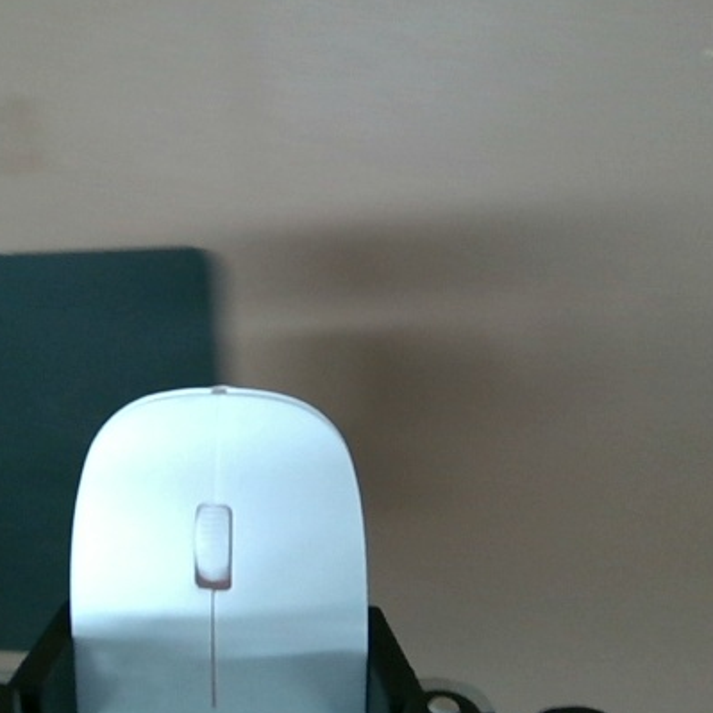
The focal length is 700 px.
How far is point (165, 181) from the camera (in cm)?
27.6
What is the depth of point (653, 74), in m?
0.242
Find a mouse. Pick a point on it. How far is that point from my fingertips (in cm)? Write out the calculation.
Where the fingertips would meet: pixel (223, 635), depth ≈ 16.4 cm
Mouse: pixel (218, 567), depth ≈ 13.1 cm
Forward = object depth − fingertip depth = 13.1 − 16.4 = -3.3 cm
Right of the fingertips ≈ 0.1 cm
Down from the fingertips ≈ -2.6 cm
Total distance = √(forward² + right² + down²) = √((-3.3)² + 0.1² + (-2.6)²) = 4.2 cm
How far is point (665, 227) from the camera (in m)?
0.258
